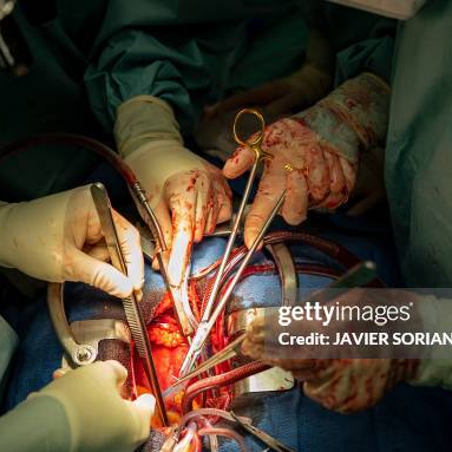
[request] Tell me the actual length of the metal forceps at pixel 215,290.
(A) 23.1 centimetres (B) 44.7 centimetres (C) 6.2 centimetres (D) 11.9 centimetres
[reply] A
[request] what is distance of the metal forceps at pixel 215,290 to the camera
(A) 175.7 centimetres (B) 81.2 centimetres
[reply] B
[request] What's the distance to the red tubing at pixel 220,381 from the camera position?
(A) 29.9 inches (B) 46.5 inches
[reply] A
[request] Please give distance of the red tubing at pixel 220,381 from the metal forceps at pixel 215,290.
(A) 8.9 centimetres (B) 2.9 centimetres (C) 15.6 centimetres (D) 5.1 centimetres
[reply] A
